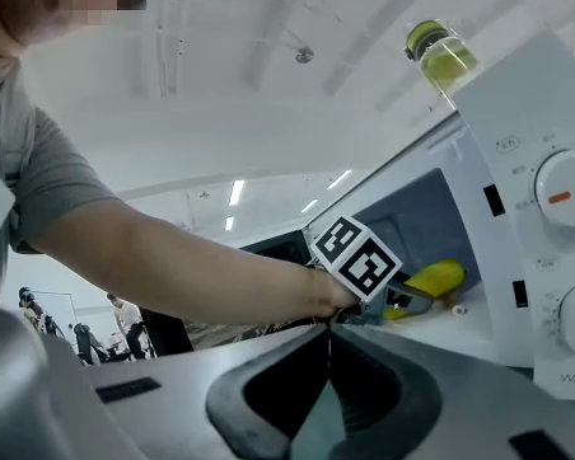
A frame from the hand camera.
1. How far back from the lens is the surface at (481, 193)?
~3.7in.
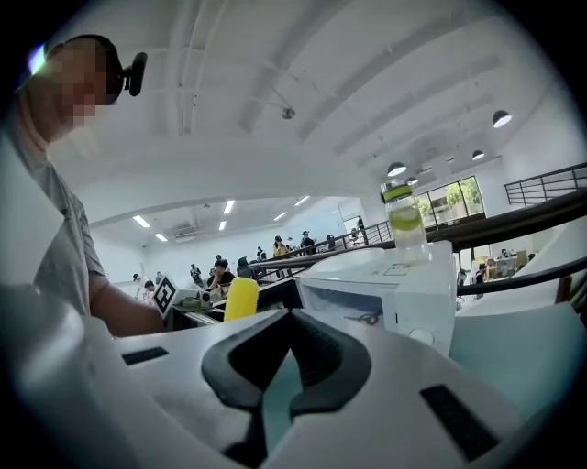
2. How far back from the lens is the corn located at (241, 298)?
~7.6in.
